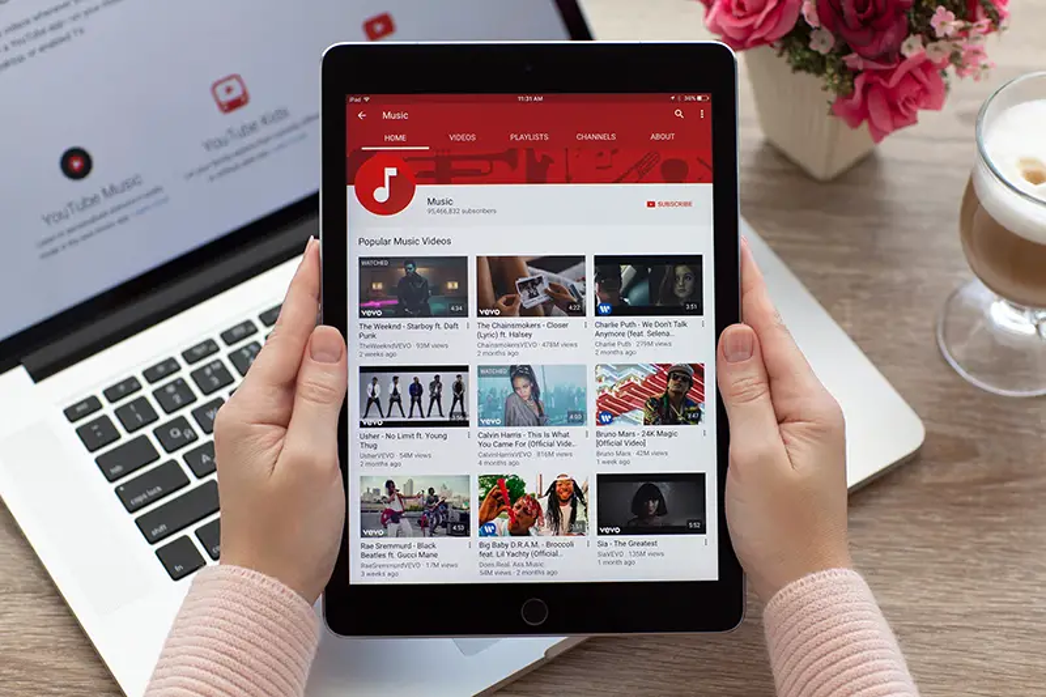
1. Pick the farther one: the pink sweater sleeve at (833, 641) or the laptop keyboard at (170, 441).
The laptop keyboard.
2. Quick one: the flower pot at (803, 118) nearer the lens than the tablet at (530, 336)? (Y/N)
N.
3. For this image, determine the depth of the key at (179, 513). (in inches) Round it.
Roughly 30 in.
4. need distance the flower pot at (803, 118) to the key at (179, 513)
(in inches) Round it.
Roughly 14 in.
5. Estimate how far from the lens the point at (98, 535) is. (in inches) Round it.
Roughly 30 in.
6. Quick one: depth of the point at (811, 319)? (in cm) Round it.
Roughly 82 cm.
